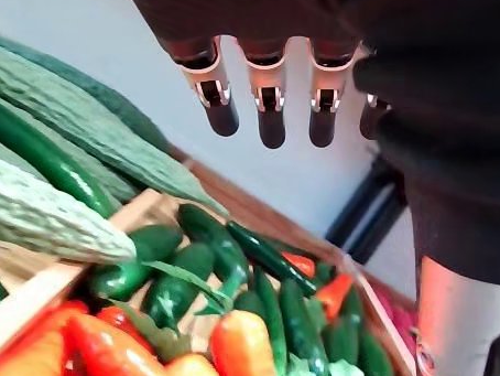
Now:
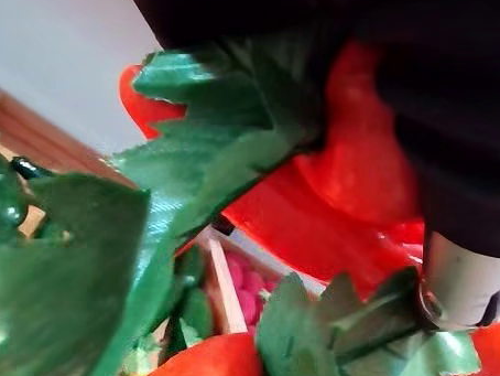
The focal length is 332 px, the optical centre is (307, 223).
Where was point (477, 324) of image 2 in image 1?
on the gripper
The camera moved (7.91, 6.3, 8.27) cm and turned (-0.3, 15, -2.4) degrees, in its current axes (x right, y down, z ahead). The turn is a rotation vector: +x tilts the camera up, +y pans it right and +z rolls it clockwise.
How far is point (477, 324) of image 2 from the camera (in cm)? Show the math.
In image 1: it moves with the camera, so can't triangulate
Depth ≈ 8.1 cm
